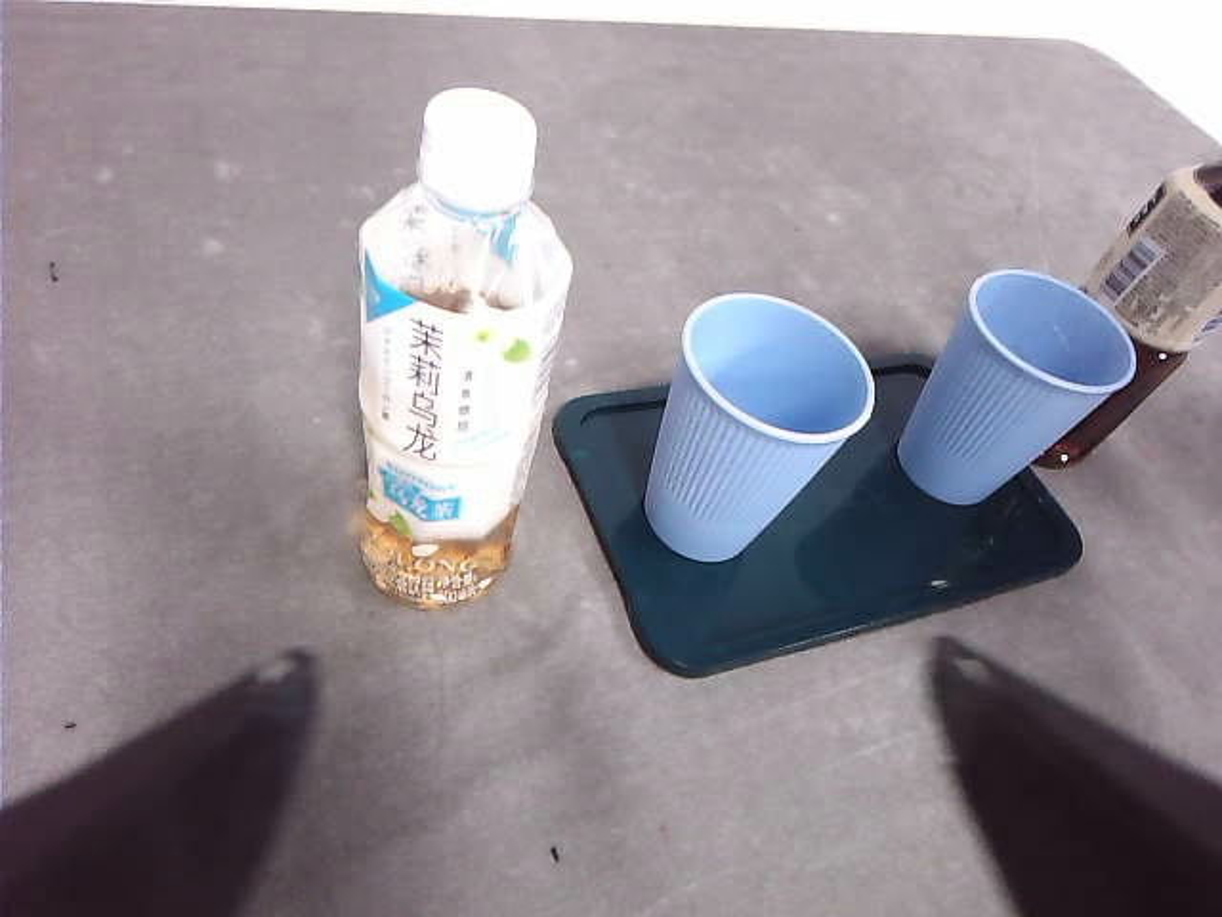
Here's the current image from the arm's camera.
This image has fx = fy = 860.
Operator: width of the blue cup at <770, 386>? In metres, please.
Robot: 0.071 metres.
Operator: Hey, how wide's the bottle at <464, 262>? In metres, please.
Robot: 0.059 metres.
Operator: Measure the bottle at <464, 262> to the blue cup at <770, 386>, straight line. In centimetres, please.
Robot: 19.4 centimetres.
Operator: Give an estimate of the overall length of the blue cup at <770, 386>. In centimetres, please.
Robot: 11.6 centimetres.
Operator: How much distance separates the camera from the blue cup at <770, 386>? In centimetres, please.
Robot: 39.9 centimetres.
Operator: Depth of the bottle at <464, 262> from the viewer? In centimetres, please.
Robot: 24.1 centimetres.
